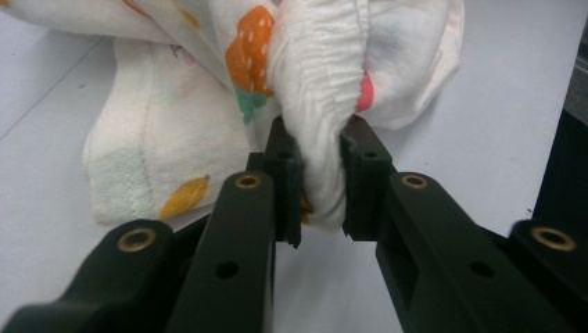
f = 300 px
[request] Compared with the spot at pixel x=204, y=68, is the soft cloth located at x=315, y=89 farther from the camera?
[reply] No.
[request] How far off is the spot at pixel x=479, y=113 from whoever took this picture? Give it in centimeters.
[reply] Roughly 14.4 centimeters.
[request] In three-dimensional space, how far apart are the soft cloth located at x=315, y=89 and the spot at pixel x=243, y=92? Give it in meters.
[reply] Roughly 0.024 meters.
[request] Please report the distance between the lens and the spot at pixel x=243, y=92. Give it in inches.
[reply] Roughly 3.6 inches.
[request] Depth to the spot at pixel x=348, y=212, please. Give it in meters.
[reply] Roughly 0.081 meters.
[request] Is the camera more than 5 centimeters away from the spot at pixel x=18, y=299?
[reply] Yes.
